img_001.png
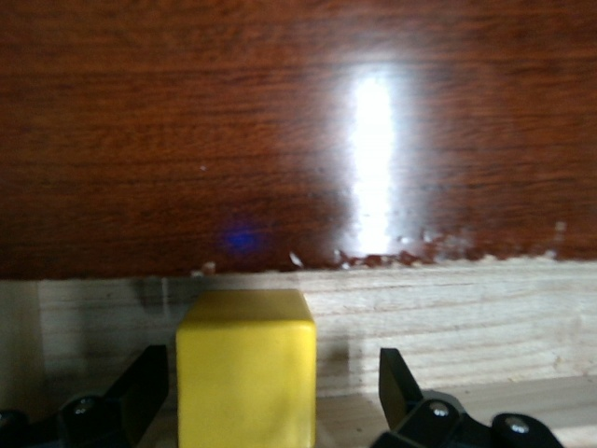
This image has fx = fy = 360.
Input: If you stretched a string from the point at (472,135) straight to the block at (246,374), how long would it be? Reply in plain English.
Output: I get 10 cm.
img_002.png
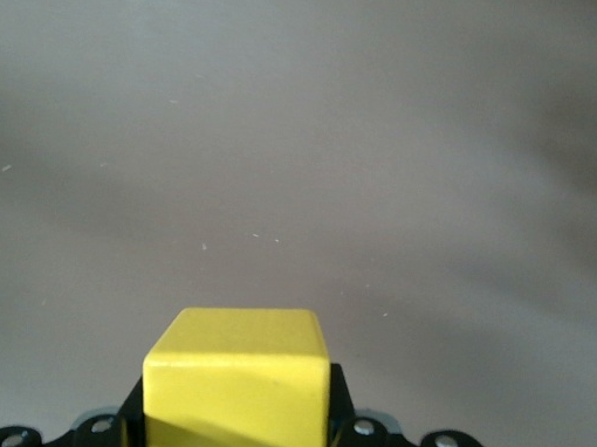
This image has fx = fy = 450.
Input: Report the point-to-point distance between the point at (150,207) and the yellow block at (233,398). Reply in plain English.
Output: About 37 cm.
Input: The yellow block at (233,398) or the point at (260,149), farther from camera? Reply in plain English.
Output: It would be the point at (260,149).
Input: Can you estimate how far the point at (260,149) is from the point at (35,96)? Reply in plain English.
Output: Just about 23 cm.
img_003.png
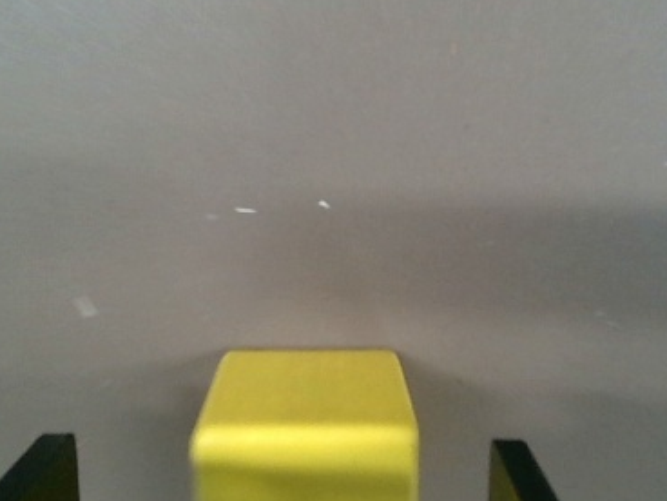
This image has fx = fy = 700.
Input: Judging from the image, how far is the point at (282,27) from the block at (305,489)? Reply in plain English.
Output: Looks like 11 cm.
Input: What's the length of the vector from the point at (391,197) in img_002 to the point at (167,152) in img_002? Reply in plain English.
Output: Somewhere around 22 cm.
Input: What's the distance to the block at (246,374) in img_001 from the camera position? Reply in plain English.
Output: Maybe 12 cm.
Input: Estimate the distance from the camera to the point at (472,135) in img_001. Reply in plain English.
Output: Roughly 9 cm from the viewpoint.
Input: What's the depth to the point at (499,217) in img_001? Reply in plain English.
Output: Depth: 9 cm.
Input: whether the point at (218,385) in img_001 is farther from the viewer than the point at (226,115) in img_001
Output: yes
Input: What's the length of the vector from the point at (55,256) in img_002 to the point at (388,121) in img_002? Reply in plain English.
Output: Roughly 37 cm.
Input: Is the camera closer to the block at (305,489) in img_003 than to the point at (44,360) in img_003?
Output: yes
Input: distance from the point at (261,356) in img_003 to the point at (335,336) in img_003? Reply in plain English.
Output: They're about 2 cm apart.
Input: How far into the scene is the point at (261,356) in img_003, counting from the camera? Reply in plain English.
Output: Depth: 19 cm.
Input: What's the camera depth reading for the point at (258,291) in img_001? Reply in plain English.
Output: Maybe 17 cm.
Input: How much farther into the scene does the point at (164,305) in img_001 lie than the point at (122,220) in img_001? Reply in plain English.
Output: Something like 9 cm.
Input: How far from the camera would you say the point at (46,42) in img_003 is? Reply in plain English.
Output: Looks like 19 cm.
